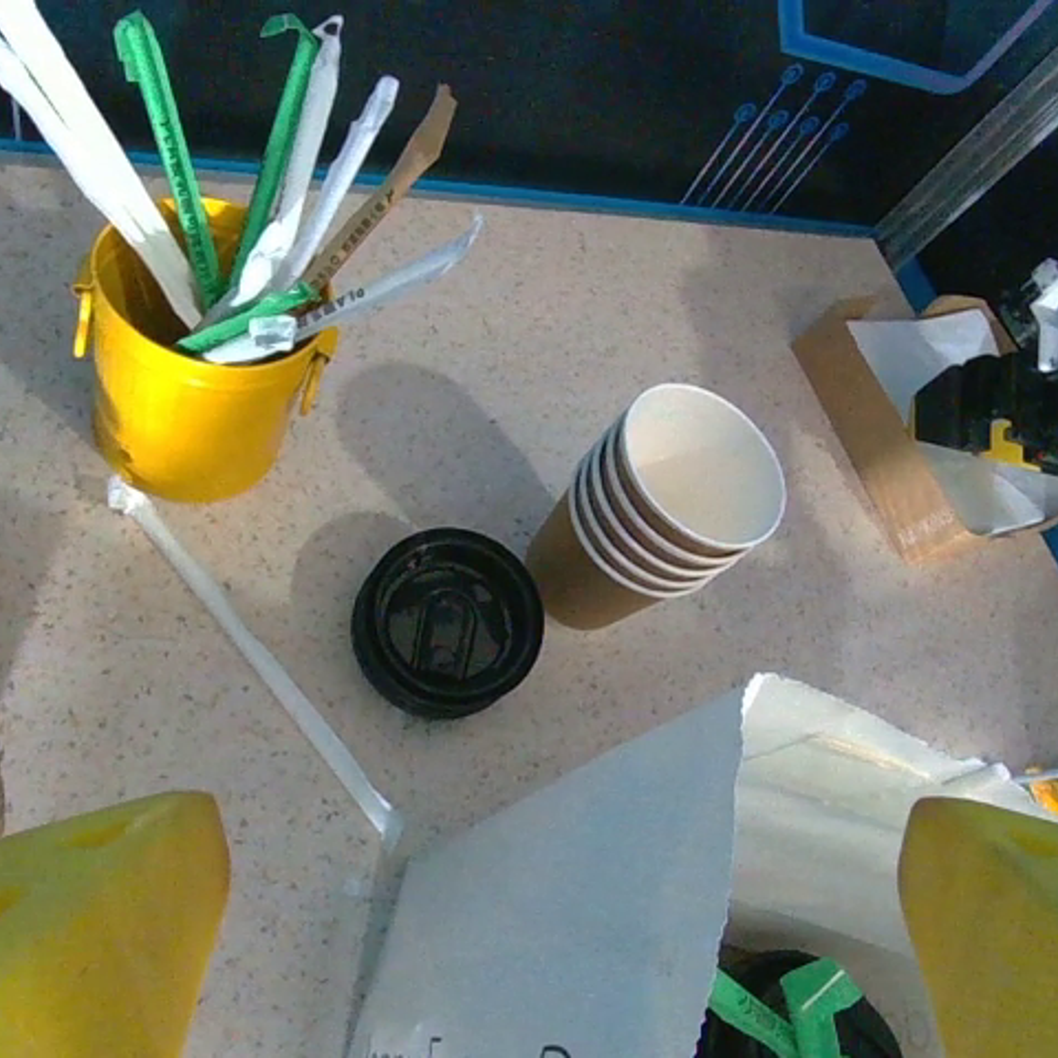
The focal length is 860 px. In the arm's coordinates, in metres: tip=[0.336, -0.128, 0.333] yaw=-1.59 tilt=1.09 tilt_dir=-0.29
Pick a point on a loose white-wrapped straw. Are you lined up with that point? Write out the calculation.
Loose white-wrapped straw: pixel (270, 664)
Going straight down, the gripper lands at: (204, 991)
Offset right in the image ≈ 0.000 m
Offset up in the image ≈ 0.138 m
Image right, in the arm's axes = (cos(yaw), sin(yaw)) = (cos(-1.59), sin(-1.59)) = (-0.019, -1.000)
Image up, in the arm's axes = (-sin(yaw), cos(yaw)) = (1.000, -0.019)
Move = offset right × image right + offset up × image up = 0.000 × (-0.019, -1.000) + 0.138 × (1.000, -0.019) = (0.138, -0.003) m
New position = tip + move = (0.336, -0.128) + (0.138, -0.003) = (0.474, -0.131) m
Length of the move = √(0.138² + (-0.003)²) = 0.138 m
Lined up (within 0.02 m)? 0.138 ≥ 0.02, so no
